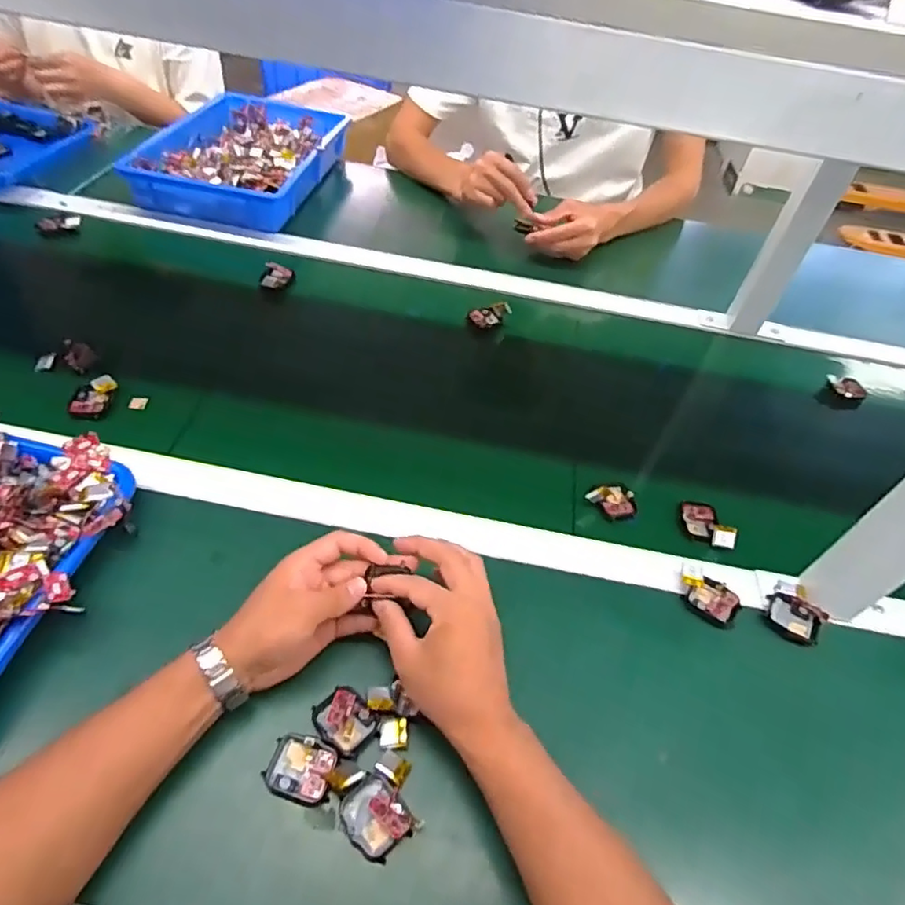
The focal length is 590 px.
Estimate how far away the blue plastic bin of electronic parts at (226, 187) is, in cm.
97.7
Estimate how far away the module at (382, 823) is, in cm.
40.2
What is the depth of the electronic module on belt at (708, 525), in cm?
59.6
